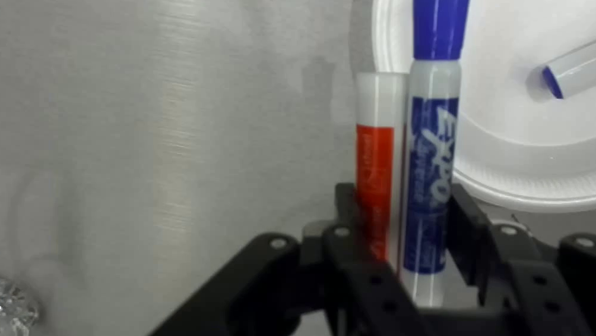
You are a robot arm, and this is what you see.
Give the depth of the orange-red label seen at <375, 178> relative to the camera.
0.150 metres

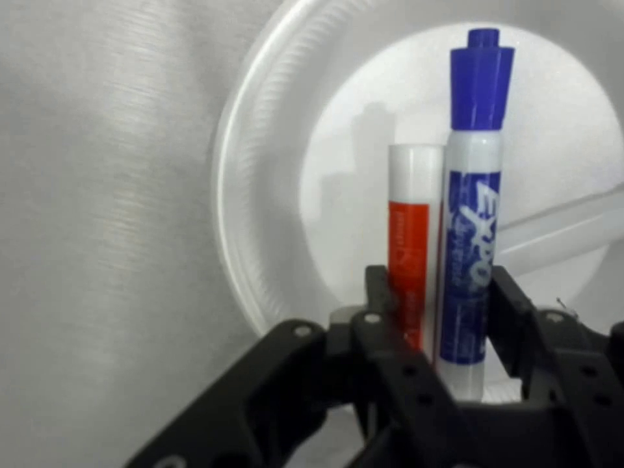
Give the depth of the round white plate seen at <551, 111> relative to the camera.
0.206 metres

